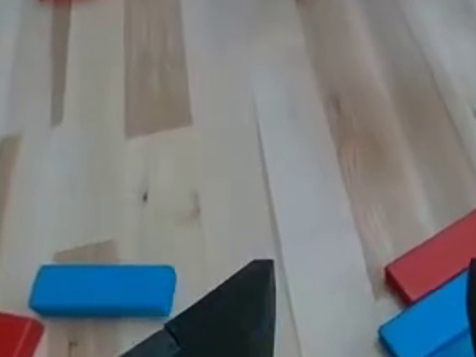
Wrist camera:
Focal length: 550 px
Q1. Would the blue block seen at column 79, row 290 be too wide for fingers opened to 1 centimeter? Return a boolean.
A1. True

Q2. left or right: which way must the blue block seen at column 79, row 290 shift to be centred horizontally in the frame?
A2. Right

